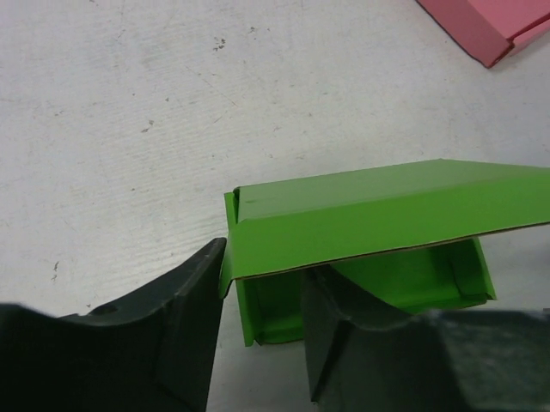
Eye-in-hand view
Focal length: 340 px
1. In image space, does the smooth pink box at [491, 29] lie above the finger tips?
Yes.
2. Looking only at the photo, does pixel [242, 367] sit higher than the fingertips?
No.
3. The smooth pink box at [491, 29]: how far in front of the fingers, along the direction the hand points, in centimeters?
Approx. 15.1 cm.
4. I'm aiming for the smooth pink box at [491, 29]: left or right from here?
Right.
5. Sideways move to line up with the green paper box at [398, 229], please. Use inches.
1.6 in right.
